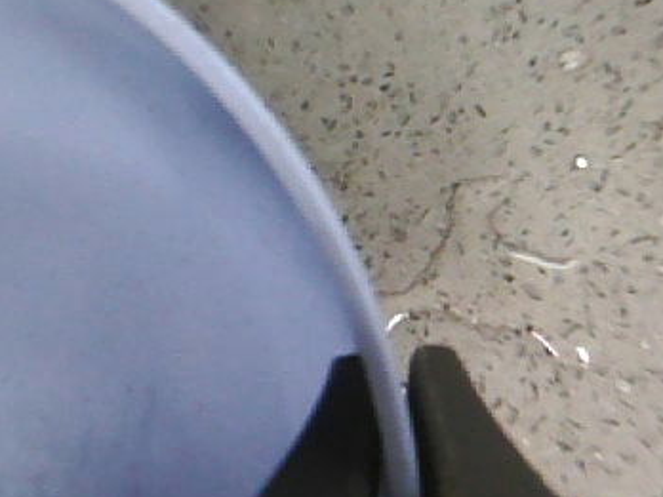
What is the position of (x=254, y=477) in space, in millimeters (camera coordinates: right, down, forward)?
(-12, 37, 157)

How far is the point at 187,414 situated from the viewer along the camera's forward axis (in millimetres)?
158

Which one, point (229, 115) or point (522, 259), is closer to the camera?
point (229, 115)

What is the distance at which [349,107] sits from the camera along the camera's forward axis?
191mm

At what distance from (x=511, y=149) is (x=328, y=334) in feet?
0.205

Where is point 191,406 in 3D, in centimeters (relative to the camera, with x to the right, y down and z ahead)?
(-2.3, 2.6, 15.8)

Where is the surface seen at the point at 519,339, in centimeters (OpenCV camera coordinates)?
(3.8, 1.9, 19.0)

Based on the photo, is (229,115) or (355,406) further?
(229,115)

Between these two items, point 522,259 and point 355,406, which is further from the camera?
point 522,259

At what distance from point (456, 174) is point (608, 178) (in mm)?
32

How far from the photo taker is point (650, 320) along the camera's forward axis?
0.189 metres

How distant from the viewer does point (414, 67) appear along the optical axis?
191 mm

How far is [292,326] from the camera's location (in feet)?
0.507

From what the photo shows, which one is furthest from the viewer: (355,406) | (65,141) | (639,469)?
(639,469)

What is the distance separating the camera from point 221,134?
0.150m

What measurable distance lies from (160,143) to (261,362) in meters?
0.039

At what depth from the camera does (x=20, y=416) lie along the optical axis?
166 millimetres

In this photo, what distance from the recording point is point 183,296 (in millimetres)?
156

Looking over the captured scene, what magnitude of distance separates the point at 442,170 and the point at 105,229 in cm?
7.0

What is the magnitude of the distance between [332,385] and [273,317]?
0.051 meters

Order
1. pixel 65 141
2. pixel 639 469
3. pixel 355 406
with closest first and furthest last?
1. pixel 355 406
2. pixel 65 141
3. pixel 639 469

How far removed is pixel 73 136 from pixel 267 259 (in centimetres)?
3.7

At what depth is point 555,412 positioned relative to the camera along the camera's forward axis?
7.48 inches
